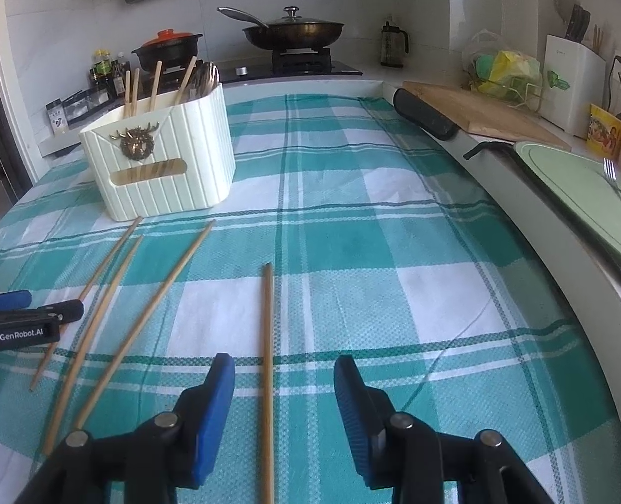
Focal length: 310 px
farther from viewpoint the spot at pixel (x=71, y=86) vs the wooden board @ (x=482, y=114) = the spot at pixel (x=71, y=86)
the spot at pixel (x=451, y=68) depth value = 71.0 centimetres
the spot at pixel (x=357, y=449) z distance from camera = 7.5 centimetres
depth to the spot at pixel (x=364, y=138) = 48.1 centimetres
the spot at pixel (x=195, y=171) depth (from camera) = 30.0 centimetres
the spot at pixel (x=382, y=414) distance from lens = 7.8 centimetres
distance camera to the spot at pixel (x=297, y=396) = 16.9 centimetres
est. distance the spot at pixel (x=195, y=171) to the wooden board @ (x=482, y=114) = 41.5 centimetres
